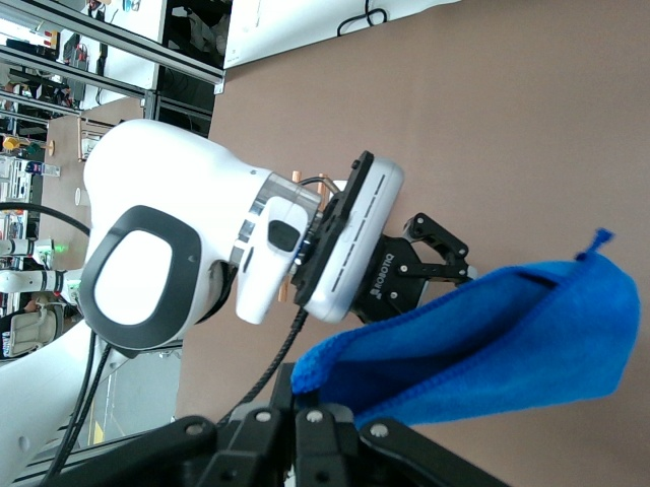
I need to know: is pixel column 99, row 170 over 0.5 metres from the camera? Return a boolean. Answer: False
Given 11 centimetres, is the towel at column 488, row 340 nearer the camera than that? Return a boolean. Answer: False
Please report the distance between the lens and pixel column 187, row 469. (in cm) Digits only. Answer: 10
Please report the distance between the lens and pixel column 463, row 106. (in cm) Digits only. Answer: 64
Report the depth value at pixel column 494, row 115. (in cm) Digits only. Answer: 60
